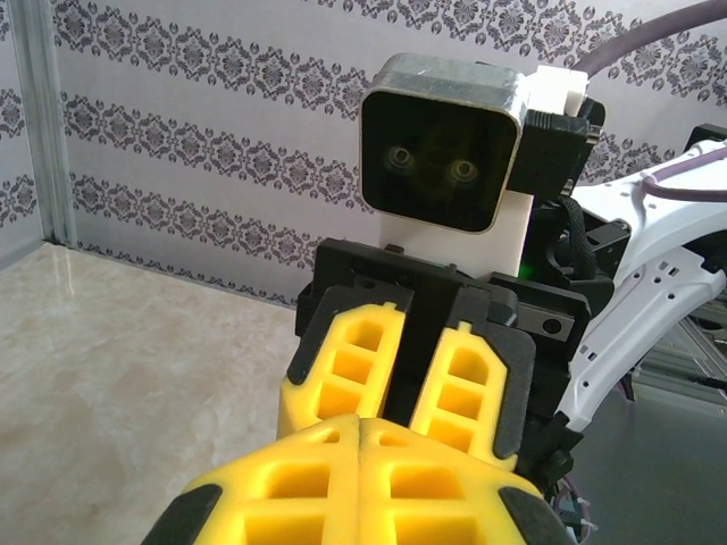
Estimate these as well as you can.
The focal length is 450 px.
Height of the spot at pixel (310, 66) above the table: 36.1 centimeters
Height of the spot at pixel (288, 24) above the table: 40.6 centimeters
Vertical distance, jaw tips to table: 36.2 centimeters
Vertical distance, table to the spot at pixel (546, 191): 40.5 centimeters
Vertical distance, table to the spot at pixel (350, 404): 35.1 centimeters
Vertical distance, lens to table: 43.7 centimeters
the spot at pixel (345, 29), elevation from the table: 41.6 centimeters
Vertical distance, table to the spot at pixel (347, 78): 35.8 centimeters
